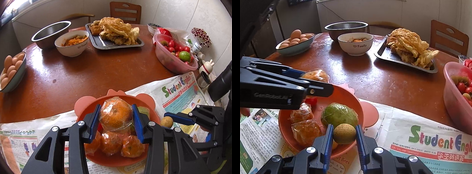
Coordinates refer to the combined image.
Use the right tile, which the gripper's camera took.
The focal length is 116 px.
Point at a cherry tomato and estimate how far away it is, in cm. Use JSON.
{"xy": [310, 100], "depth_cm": 20.7}
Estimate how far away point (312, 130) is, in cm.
14.5
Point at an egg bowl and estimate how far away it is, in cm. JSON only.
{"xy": [295, 47], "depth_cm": 38.2}
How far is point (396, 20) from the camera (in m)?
0.837
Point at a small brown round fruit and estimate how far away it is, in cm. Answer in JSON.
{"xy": [345, 134], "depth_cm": 10.7}
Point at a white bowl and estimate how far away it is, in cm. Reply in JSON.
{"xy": [355, 45], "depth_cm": 30.3}
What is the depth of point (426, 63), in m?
0.265
